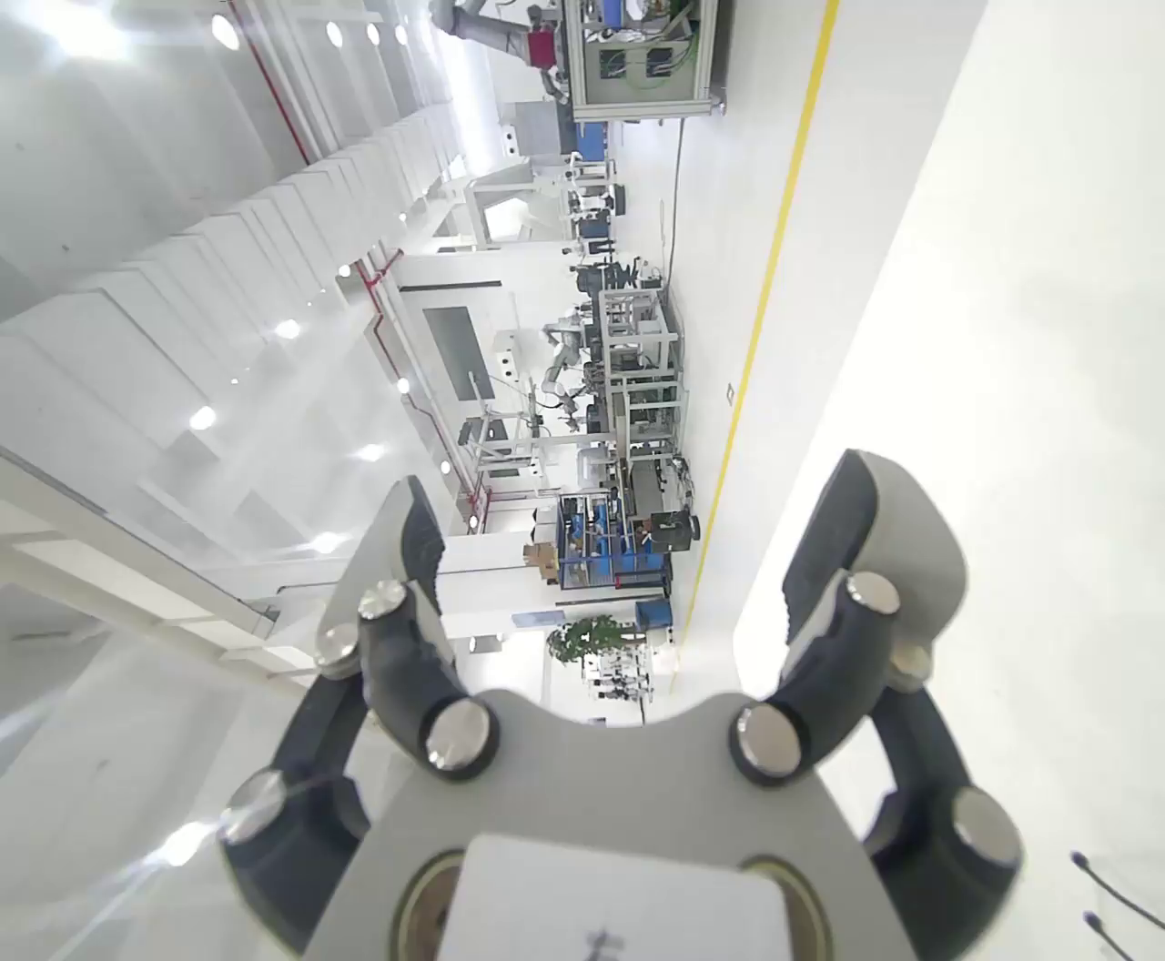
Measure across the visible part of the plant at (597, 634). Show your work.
Actual size ≈ 115.1 cm
Edges: (550, 649), (630, 624)
Apparent size = √((630 - 550)² + (649 - 624)²) = 84 px
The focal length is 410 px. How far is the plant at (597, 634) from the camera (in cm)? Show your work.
Distance from the camera = focal length · actual size / apparent size = 410 · 115.1 / 84 = 561.8 cm
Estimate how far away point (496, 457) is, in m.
4.672
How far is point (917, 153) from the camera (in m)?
1.112
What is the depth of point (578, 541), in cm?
507.7
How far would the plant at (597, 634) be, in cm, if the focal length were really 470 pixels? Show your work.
Distance from the camera = focal length · actual size / apparent size = 470 · 115.1 / 84 = 644.0 cm
